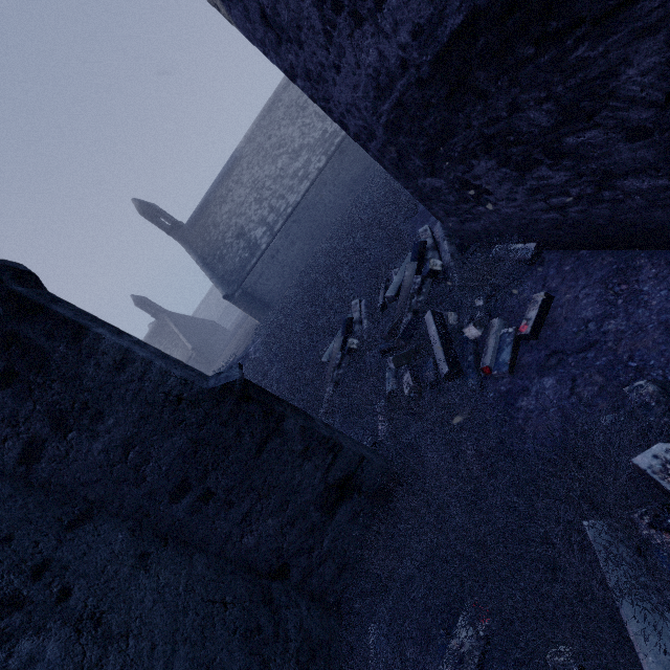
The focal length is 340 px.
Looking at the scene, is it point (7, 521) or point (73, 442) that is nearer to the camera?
point (7, 521)

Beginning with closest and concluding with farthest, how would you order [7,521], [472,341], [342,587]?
[7,521] < [342,587] < [472,341]

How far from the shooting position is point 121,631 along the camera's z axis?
1.89 meters

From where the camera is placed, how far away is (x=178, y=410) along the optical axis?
253 cm

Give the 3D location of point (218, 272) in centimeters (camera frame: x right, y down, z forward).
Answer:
(-859, -458, 2466)

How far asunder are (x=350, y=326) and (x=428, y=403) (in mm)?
3128

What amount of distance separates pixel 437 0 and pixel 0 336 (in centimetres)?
353

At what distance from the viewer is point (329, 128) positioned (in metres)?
22.6

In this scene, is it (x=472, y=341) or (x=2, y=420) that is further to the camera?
(x=472, y=341)

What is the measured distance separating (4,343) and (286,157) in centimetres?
2524

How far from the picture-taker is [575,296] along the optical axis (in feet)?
10.7

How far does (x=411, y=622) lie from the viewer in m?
2.53

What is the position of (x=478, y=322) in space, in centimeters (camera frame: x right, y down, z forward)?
(169, -14, 392)

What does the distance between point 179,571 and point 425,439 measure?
7.62ft

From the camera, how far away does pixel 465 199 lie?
4.16 meters

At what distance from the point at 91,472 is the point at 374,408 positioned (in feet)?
9.85

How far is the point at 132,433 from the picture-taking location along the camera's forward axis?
2.43 m

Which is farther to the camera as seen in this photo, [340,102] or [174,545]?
[340,102]

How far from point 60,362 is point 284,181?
78.6 feet

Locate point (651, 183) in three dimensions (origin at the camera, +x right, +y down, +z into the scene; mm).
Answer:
(2197, -1050, 2324)

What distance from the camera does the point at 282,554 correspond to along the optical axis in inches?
112

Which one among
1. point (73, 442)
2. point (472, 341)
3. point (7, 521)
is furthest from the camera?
point (472, 341)

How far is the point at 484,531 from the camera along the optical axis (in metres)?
2.27
